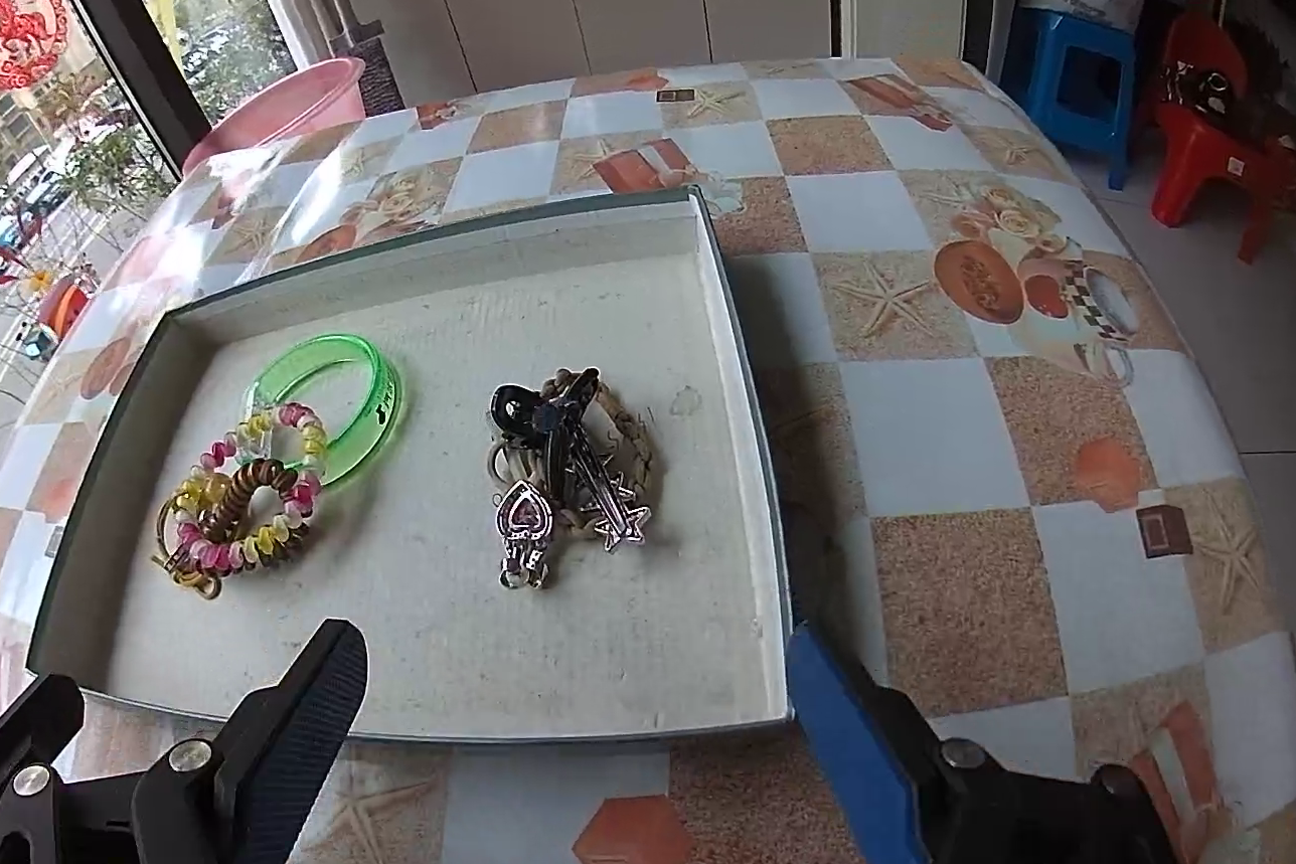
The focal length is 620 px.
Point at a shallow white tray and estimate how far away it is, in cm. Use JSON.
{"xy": [654, 639], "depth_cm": 17.6}
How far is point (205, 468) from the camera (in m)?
0.22
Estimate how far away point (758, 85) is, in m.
0.35
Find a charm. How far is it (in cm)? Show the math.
Location: (526, 521)
Endpoints: (525, 480), (525, 584)
Apparent size = 584 − 480 = 104 px
Real size ≈ 3.3 cm
Depth = focal length × real size ÷ apparent size = 620 × 3.3 ÷ 104 = 19.7 cm
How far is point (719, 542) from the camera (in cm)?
18.8
